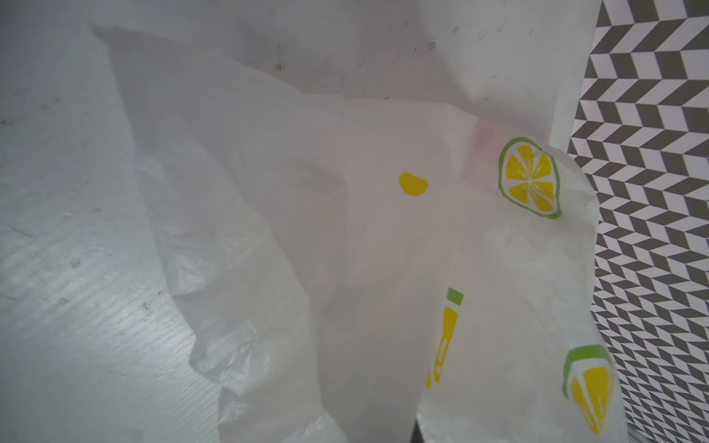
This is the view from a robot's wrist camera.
> Figure out the depth difference between point 591,58 and the closer point 148,328
About 6.5 inches.
> How much distance separates the camera from point 170,287?
5.1 inches.
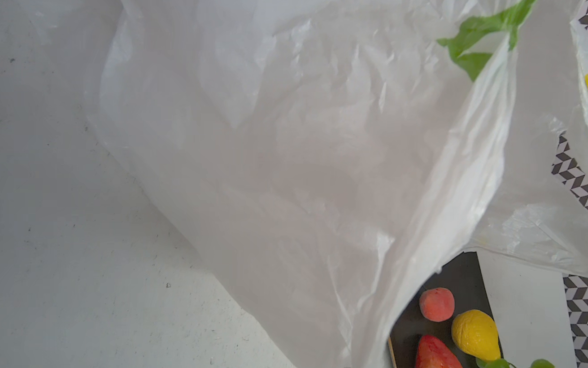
> Figure out the depth difference between point 475,365 and the closer point 141,183
About 3.9 inches.
> How much distance separates the camera from point 131,294?
9.7 inches.
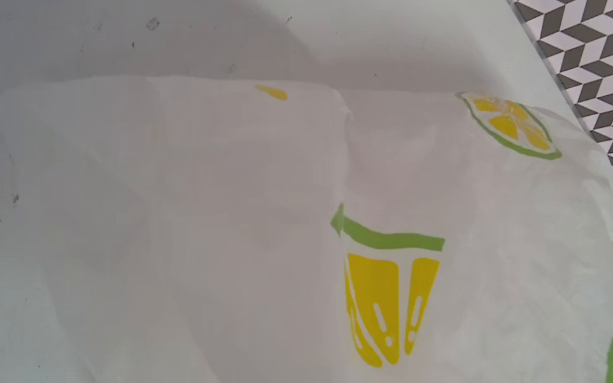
> How much distance separates the camera from point 425,288?
6.8 inches.
